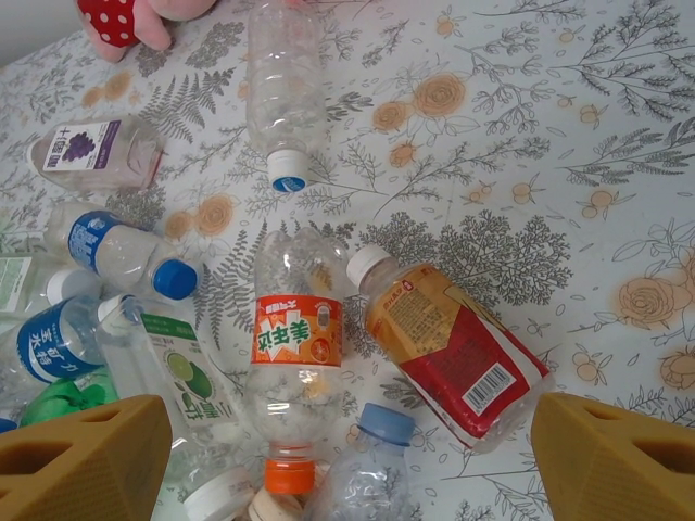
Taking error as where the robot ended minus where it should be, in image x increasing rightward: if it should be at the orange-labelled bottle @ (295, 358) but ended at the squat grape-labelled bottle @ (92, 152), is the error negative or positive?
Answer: Negative.
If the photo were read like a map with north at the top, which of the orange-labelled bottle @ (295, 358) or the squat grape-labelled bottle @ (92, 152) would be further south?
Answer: The orange-labelled bottle.
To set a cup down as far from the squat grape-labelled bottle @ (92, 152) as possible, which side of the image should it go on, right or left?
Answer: Right.
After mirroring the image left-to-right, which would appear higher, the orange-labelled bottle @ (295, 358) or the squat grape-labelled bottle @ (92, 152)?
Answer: The squat grape-labelled bottle.
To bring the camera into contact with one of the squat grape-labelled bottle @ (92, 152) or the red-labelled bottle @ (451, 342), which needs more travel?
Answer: The squat grape-labelled bottle.
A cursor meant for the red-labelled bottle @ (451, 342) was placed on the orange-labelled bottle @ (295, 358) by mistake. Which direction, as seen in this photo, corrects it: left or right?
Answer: Right.
